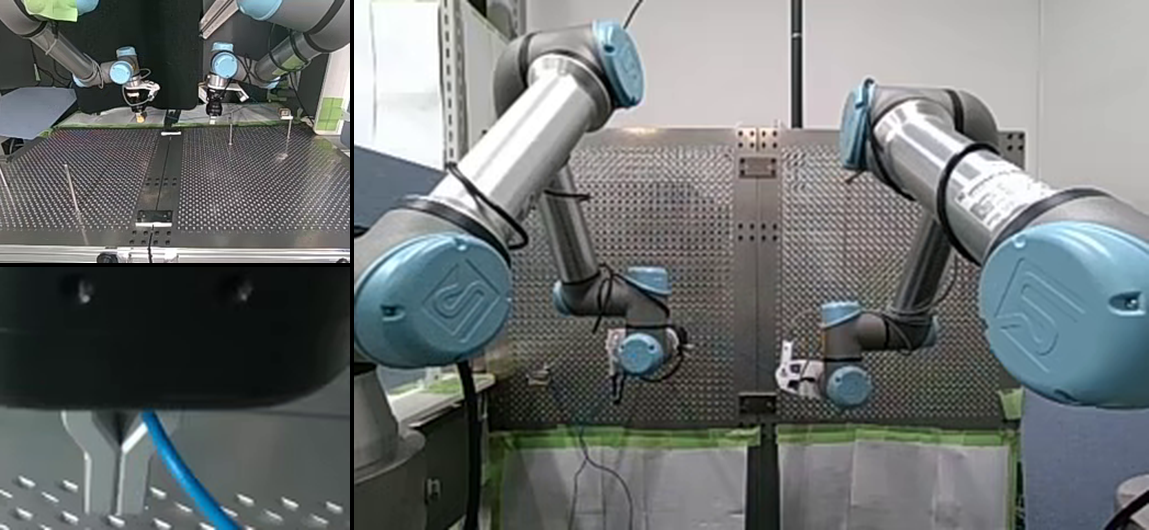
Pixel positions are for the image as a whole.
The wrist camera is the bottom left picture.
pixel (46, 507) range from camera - 303 mm.
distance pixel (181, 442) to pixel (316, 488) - 66 mm.
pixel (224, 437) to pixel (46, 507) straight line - 105 mm.
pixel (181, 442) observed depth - 357 mm.
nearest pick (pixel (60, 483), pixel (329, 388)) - Pixel (60, 483).
